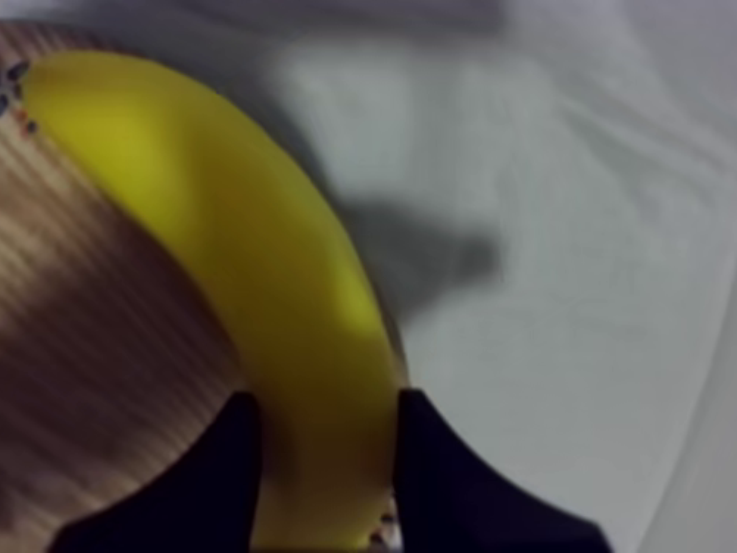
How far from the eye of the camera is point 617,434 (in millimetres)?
267

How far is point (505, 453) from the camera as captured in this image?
0.789ft

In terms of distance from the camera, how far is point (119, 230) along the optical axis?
0.16 meters

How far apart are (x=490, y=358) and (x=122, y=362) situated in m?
0.14

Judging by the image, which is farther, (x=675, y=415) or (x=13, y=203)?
(x=675, y=415)

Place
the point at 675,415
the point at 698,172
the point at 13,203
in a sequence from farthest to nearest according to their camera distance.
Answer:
the point at 675,415
the point at 698,172
the point at 13,203

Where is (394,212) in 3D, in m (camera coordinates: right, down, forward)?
(0.009, -0.022, 0.194)

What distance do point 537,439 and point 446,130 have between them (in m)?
0.14

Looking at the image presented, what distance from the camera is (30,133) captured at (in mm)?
143

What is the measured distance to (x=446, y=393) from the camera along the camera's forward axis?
0.22 m

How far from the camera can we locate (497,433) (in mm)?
236

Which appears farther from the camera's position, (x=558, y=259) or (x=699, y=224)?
(x=699, y=224)

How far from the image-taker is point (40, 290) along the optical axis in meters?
0.16

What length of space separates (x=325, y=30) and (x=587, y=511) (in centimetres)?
26.6

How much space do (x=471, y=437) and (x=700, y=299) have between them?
0.15 metres

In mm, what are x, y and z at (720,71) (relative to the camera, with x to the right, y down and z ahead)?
(181, -105, 240)

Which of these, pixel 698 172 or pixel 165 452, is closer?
pixel 165 452

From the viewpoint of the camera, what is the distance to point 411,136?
0.622 ft

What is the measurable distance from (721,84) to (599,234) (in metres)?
0.12

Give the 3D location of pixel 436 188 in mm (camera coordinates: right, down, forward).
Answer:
(24, -31, 198)

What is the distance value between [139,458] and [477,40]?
190 mm

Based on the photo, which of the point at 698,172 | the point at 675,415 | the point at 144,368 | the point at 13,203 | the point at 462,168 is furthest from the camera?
the point at 675,415

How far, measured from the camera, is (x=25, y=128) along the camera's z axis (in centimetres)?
14.2
